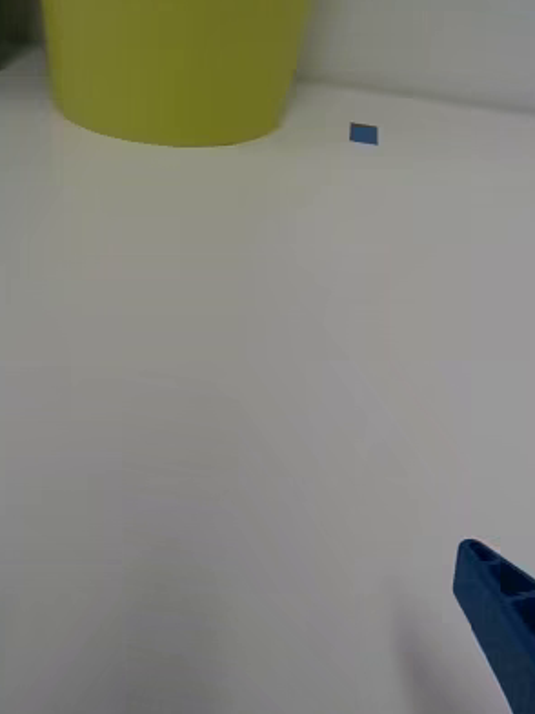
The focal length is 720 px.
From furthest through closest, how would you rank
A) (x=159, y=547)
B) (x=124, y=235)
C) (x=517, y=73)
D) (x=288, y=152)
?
(x=517, y=73), (x=288, y=152), (x=124, y=235), (x=159, y=547)

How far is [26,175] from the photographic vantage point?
0.372m

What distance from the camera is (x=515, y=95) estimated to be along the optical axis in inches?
22.83

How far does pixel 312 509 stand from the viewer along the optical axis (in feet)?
0.706

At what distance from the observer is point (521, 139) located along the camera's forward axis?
0.538 m

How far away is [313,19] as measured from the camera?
551 mm

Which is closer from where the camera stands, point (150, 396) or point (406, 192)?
point (150, 396)

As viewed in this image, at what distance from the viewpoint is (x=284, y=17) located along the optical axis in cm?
41.5

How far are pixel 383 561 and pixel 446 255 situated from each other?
0.663ft

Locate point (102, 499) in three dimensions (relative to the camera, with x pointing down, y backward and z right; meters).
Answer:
(0.042, -0.205, -0.048)

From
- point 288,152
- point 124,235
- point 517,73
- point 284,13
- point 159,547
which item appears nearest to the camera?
point 159,547

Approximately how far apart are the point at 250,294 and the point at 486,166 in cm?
24.8

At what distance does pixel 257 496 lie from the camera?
21.6cm

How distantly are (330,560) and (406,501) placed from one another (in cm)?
3.6

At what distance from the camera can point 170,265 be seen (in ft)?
1.046

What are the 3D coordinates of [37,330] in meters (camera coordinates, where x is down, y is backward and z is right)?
(-0.010, -0.265, -0.087)

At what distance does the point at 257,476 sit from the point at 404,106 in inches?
16.70

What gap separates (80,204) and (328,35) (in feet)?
0.986

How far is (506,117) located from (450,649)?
0.489 meters

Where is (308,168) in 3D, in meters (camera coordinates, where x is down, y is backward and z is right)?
(-0.113, -0.433, 0.024)

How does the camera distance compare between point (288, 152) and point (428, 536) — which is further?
point (288, 152)

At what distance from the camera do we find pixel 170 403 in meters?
0.244
